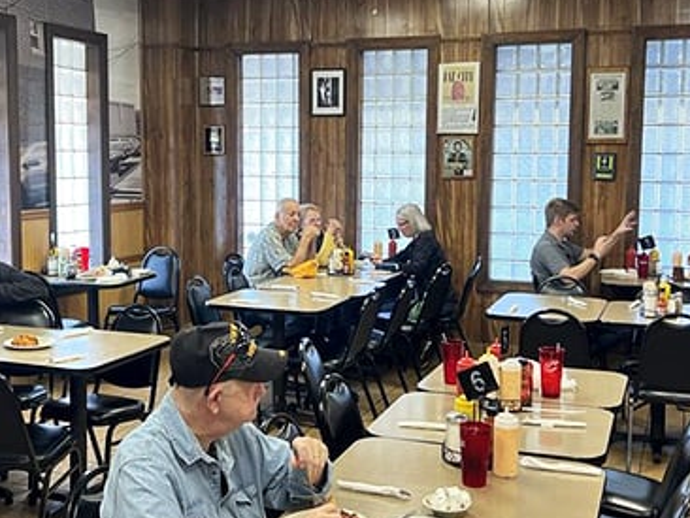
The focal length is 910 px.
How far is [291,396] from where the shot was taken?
20.6 ft

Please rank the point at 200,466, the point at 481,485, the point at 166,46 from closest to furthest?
the point at 200,466, the point at 481,485, the point at 166,46

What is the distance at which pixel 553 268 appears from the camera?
591 centimetres

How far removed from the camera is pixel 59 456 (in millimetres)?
3688

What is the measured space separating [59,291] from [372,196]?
113 inches

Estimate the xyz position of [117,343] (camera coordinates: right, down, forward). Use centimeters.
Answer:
(-107, 40, 426)

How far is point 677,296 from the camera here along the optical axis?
5.07 metres

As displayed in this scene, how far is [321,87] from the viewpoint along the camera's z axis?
25.8 feet

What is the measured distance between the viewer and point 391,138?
7793mm

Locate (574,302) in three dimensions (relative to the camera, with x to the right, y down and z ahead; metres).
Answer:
(1.35, 0.25, 5.47)

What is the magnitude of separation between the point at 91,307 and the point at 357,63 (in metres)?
3.07

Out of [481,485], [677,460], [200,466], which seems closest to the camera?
[200,466]

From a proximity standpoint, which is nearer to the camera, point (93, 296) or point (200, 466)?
point (200, 466)

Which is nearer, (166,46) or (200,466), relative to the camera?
(200,466)

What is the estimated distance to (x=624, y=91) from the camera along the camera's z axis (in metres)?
7.06

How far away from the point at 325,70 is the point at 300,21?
0.48 m

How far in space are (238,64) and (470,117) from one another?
214 cm

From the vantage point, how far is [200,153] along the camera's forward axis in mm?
8167

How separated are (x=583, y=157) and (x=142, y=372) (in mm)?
4161

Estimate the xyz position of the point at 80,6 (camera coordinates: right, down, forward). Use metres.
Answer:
(-2.09, -1.99, 7.04)

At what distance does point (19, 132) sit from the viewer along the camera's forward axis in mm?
6366

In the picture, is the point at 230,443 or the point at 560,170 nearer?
the point at 230,443

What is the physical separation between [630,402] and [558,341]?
505 millimetres
